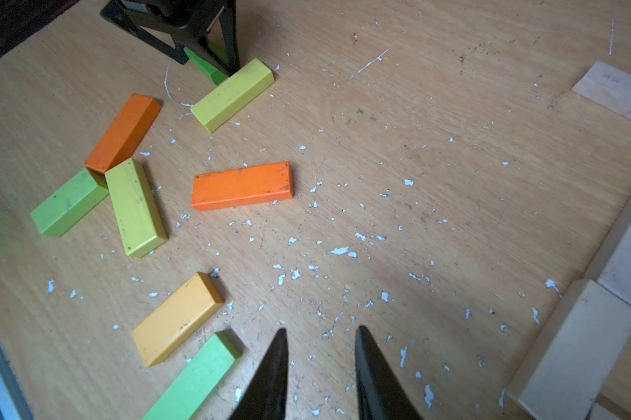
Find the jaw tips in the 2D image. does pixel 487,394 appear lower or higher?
lower
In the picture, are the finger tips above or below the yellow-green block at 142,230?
below
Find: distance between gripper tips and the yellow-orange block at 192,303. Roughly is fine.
0.13 m
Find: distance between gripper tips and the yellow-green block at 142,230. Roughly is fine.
0.19 m
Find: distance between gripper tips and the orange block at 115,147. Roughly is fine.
0.27 m
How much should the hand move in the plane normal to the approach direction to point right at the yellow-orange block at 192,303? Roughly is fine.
left 0.09 m / down 0.06 m
